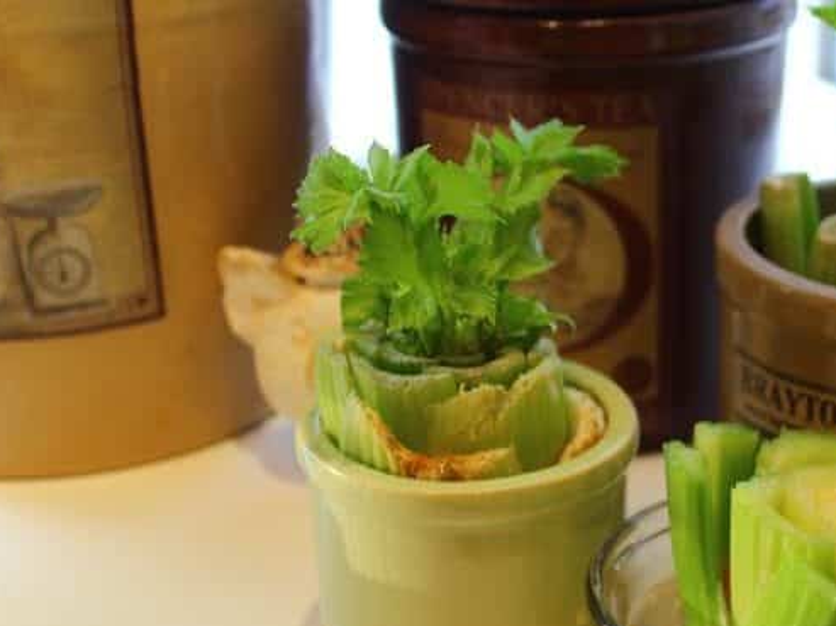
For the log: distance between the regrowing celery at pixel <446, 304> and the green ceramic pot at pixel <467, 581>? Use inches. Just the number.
3.0
